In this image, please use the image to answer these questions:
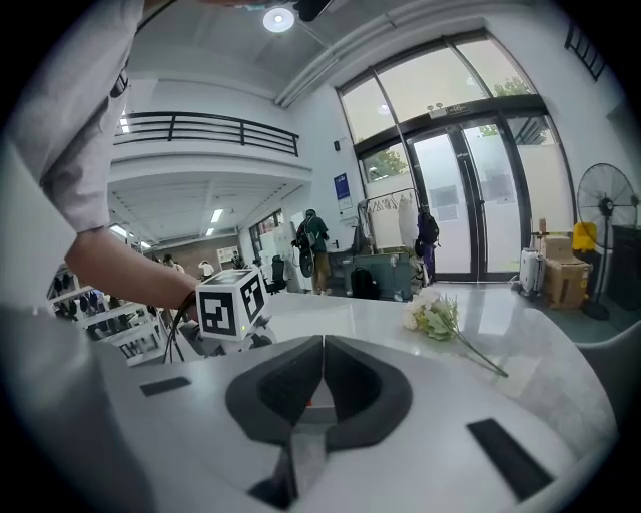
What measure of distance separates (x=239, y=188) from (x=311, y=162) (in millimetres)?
1833

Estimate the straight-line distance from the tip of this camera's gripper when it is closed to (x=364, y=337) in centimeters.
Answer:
31.6

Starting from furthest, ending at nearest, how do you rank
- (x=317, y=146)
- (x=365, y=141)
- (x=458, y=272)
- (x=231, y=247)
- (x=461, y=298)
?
(x=231, y=247) → (x=317, y=146) → (x=365, y=141) → (x=458, y=272) → (x=461, y=298)

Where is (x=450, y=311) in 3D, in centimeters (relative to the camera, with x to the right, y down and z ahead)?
(29.7, 12.2, 28.4)

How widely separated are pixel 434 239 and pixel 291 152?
11.308 feet

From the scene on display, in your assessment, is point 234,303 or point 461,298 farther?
point 461,298

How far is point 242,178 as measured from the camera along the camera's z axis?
237.7 centimetres

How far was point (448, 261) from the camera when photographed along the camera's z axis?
208.9cm

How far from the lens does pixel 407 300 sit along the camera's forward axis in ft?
6.28

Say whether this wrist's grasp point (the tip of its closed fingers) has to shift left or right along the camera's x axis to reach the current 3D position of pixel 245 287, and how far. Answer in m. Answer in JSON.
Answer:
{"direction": "left", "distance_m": 0.089}

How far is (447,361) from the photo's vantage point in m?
0.21

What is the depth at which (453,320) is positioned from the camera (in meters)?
0.27

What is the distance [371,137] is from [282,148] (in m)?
1.92

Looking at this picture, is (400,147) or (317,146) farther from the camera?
(317,146)

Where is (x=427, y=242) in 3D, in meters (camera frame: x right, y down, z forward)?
(1.487, -0.231, 1.928)

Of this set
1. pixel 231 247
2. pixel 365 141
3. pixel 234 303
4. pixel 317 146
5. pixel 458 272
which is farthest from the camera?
pixel 231 247

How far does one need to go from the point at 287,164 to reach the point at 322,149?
32.93 inches

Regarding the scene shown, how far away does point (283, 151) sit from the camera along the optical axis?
2.94 m

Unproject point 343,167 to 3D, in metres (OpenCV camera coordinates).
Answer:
(0.372, -1.769, 2.663)

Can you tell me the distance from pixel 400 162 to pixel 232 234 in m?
6.08

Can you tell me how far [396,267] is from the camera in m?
1.97

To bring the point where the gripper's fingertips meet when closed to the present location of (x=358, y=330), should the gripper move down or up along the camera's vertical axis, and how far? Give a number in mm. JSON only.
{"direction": "down", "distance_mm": 148}

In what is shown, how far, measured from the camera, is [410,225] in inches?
82.62

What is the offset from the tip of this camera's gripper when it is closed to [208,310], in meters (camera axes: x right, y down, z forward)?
(-0.131, 0.008, 0.044)

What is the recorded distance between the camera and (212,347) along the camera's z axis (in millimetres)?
153

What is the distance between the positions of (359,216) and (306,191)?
5.061 feet

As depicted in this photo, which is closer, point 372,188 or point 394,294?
point 394,294
